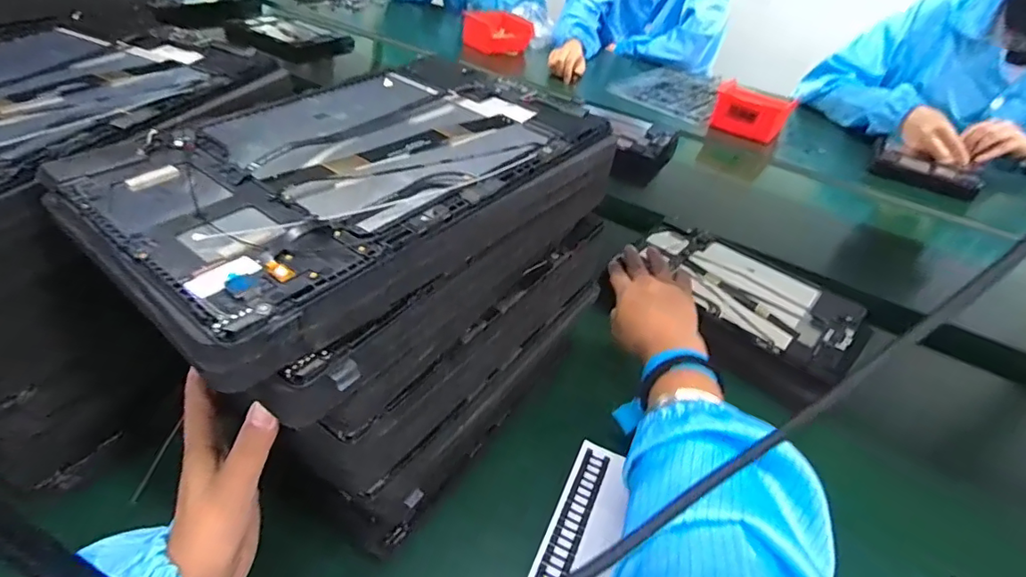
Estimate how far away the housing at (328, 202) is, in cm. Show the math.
Edge pixels: (107, 275), (614, 134)
Actual span ≈ 27.0 cm
Span in the image = √((614 - 107)² + (275 - 134)²) = 526 px
Focal length ≈ 520 px
Distance from the camera = focal length · actual span / span in the image = 520 · 27.0 / 526 = 26.7 cm
